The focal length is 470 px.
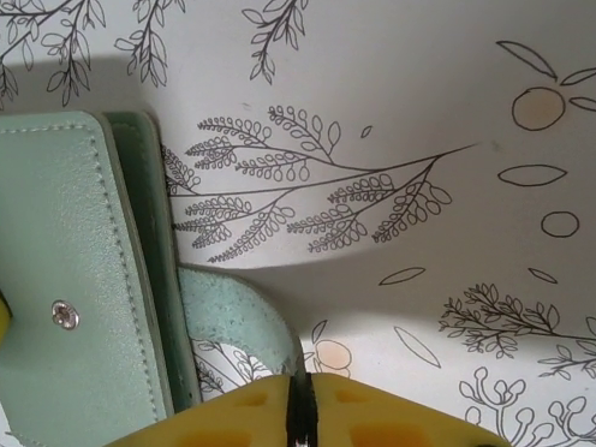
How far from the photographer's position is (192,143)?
0.111 metres

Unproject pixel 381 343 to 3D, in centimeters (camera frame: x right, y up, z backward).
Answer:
(2.0, -2.9, -11.3)

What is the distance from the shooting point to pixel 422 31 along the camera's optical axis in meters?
0.086

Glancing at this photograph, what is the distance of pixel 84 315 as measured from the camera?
12.0cm

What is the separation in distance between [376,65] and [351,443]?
67 millimetres

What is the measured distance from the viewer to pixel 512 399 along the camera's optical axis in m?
0.107

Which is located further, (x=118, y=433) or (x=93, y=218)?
(x=118, y=433)

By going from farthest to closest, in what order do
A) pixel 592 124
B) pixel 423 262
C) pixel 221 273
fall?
pixel 221 273 > pixel 423 262 > pixel 592 124

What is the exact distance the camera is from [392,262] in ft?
0.344

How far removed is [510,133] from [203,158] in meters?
0.067

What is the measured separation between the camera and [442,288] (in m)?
0.103

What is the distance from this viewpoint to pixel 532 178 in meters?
0.088

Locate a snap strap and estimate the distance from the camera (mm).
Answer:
(238, 313), 123 mm

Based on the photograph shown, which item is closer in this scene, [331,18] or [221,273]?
[331,18]

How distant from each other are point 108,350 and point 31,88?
72mm

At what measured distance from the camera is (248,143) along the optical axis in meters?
0.106

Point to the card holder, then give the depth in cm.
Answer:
(28, 276), 12.2 cm

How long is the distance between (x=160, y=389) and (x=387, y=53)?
0.098 metres

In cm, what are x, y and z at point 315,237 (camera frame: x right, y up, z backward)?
(0.4, -0.3, -10.9)
